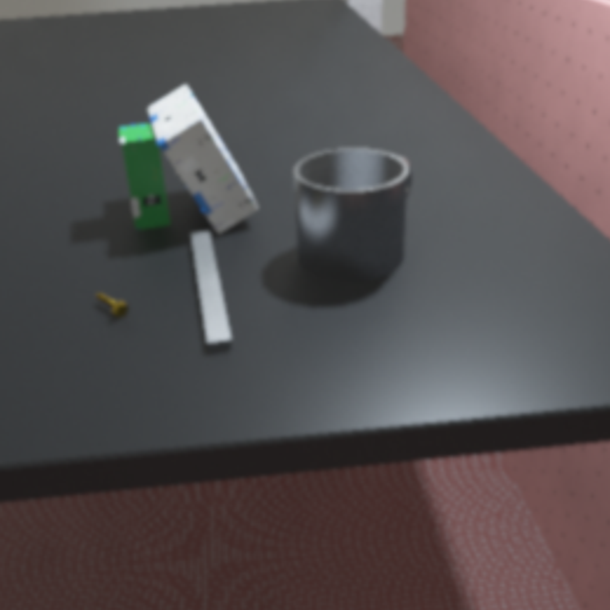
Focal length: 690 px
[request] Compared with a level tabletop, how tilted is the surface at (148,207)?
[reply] approximately 90 deg
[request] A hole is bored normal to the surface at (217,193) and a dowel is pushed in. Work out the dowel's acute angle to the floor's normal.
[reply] approximately 90 deg
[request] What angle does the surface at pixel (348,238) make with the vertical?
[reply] approximately 0 deg
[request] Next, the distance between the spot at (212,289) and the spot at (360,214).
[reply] approximately 125 mm
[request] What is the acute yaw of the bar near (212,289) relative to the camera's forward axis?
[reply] approximately 11 deg
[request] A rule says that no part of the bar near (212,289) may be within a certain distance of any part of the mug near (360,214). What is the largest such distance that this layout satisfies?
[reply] approximately 69 mm
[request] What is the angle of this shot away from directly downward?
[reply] approximately 57 deg
